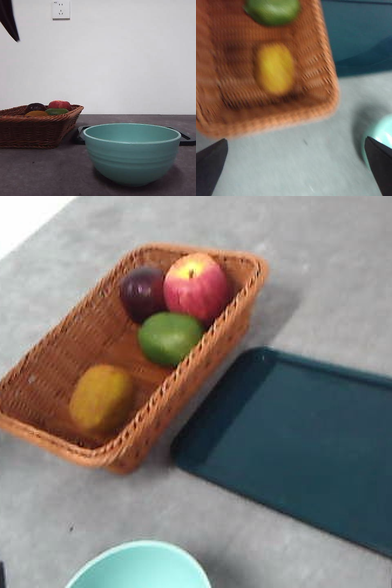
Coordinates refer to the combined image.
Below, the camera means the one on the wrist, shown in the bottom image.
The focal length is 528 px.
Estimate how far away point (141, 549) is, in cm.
39.2
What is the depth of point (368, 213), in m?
0.655
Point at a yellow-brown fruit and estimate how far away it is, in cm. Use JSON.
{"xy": [102, 395], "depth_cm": 50.9}
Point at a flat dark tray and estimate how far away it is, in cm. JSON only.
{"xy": [354, 453], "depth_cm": 44.4}
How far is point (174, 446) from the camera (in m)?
0.504
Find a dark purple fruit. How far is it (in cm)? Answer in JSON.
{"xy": [143, 290], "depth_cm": 56.6}
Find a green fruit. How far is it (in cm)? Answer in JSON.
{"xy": [169, 336], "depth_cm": 52.0}
